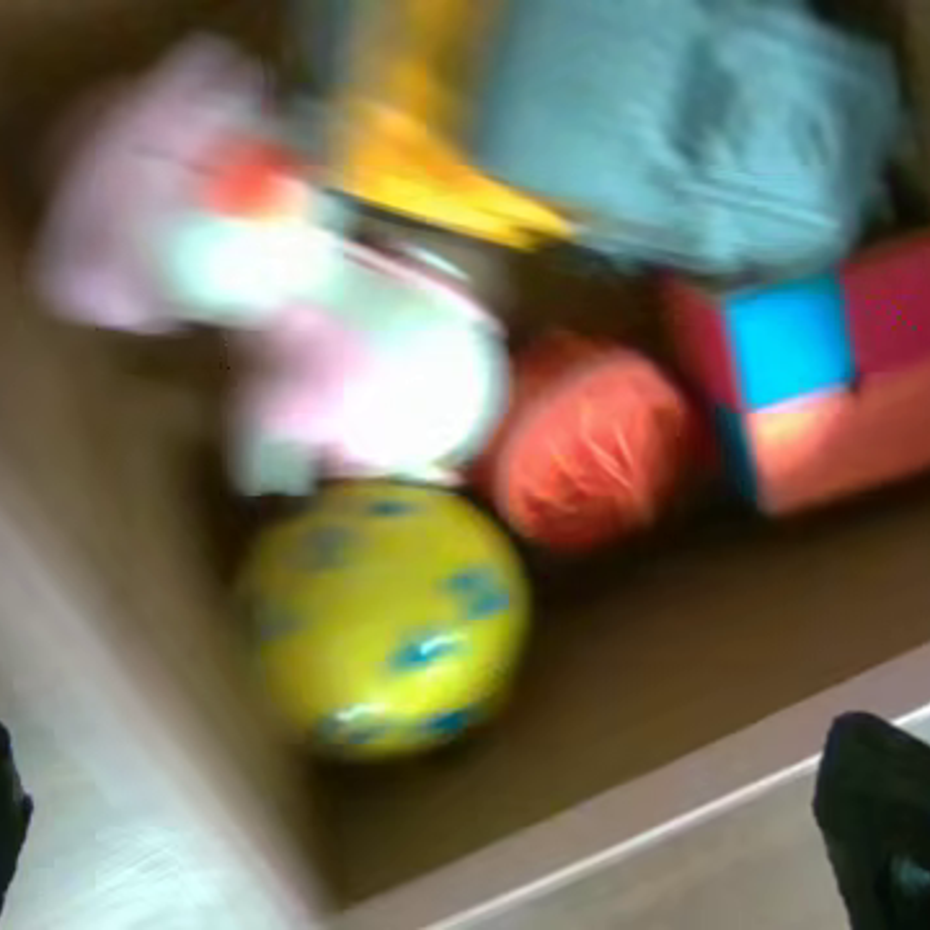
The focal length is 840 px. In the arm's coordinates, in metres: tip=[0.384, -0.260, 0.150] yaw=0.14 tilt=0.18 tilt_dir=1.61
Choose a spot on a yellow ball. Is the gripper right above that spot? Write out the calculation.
Yellow ball: pixel (383, 579)
Where the gripper would land: (419, 488)
Error right in the picture ≈ -0.007 m
Error up in the picture ≈ -0.015 m
Picture right, in the arm's axes = (cos(yaw), sin(yaw)) = (cos(0.14), sin(0.14)) = (0.990, 0.140)
Picture up, in the arm's axes = (-sin(yaw), cos(yaw)) = (-0.140, 0.990)
Move = error right * picture right + error up * picture up = -0.007 * (0.990, 0.140) + (-0.015) * (-0.140, 0.990) = (-0.005, -0.016) m
New position = tip + move = (0.384, -0.260) + (-0.005, -0.016) = (0.379, -0.276) m
Length of the move = sqrt((-0.005)^2 + (-0.016)^2) = 0.017 m
Lined up (within 0.02 m)? 0.017 < 0.02, so yes
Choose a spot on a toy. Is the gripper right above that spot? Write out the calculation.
Toy: pixel (825, 357)
Where the gripper would land: (419, 488)
Error right in the picture ≈ 0.088 m
Error up in the picture ≈ 0.032 m
Picture right, in the arm's axes = (cos(yaw), sin(yaw)) = (cos(0.14), sin(0.14)) = (0.990, 0.140)
Picture up, in the arm's axes = (-sin(yaw), cos(yaw)) = (-0.140, 0.990)
Move = error right * picture right + error up * picture up = 0.088 * (0.990, 0.140) + 0.032 * (-0.140, 0.990) = (0.083, 0.044) m
New position = tip + move = (0.384, -0.260) + (0.083, 0.044) = (0.467, -0.216) m
Length of the move = sqrt(0.083^2 + 0.044^2) = 0.094 m
Lined up (within 0.02 m)? 0.094 >= 0.02, so no
